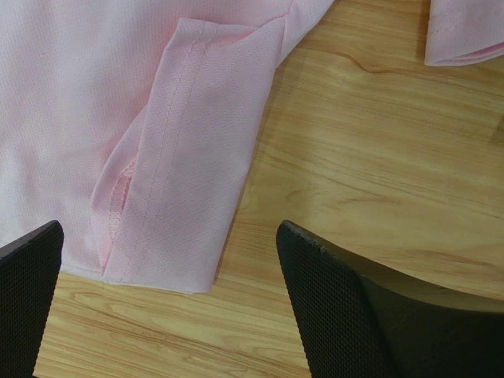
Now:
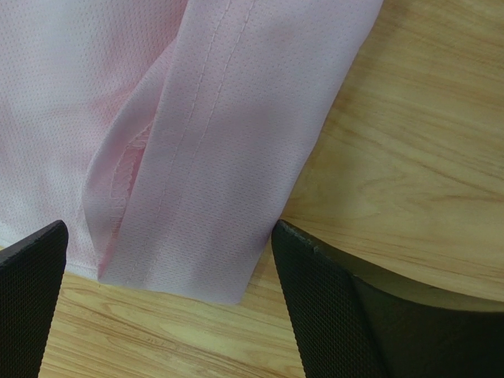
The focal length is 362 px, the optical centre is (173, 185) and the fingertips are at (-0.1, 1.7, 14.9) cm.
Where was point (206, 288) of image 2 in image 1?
[183, 280]
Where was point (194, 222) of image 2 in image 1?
[169, 227]
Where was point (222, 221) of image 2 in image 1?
[190, 226]
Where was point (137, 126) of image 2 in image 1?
[126, 161]
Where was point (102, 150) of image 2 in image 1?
[102, 179]
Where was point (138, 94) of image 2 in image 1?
[125, 139]
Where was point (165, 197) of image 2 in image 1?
[148, 209]
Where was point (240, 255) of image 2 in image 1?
[205, 253]
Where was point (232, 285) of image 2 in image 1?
[202, 277]
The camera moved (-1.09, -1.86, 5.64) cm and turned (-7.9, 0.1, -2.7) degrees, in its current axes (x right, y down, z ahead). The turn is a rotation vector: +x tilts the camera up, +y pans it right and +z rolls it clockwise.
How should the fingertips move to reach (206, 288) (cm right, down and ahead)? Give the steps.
In image 1: (183, 280)
Lens distortion: small
Corrected for the turn = (183, 280) rotated by (7.9, -0.1, 2.7) degrees = (179, 229)
Disparity in y = 229 - 288 = -59 px
Pixels from centre = 229 - 185 = 44 px
Depth = (focal length · move down - pixels from centre · move ahead) / disparity = (362 · (-1.86) - 44 · 5.64) / (-59) = (-673.32 - 248.16) / (-59) = -921.48 / (-59) = 15.6 cm
Right of the camera = (x - centre x) · depth / focal length = (206 - 173) · 15.6 / 362 = 1.4 cm
Down from the camera = (y - centre y) · depth / focal length = (288 - 185) · 15.6 / 362 = 4.4 cm
Offset = (right, down, depth) - fingertips = (1.4, 4.4, 15.6) - (-0.1, 1.7, 14.9) = (1.5, 2.7, 0.7) cm
Between the fingers? no
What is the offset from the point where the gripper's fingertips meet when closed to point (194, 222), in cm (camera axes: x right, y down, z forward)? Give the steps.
In image 1: (169, 227)
Lens distortion: small
Corrected for the turn = (169, 227) rotated by (7.9, -0.1, 2.7) degrees = (168, 177)
Disparity in y = 177 - 222 = -45 px
Pixels from centre = 177 - 185 = -8 px
Depth = (focal length · move down - pixels from centre · move ahead) / disparity = (362 · (-1.86) - (-8) · 5.64) / (-45) = (-673.32 - (-45.12)) / (-45) = -628.2 / (-45) = 14.0 cm
Right of the camera = (x - centre x) · depth / focal length = (194 - 173) · 14.0 / 362 = 0.8 cm
Down from the camera = (y - centre y) · depth / focal length = (222 - 185) · 14.0 / 362 = 1.4 cm
Offset = (right, down, depth) - fingertips = (0.8, 1.4, 14.0) - (-0.1, 1.7, 14.9) = (0.9, -0.3, -0.9) cm
Between the fingers? yes
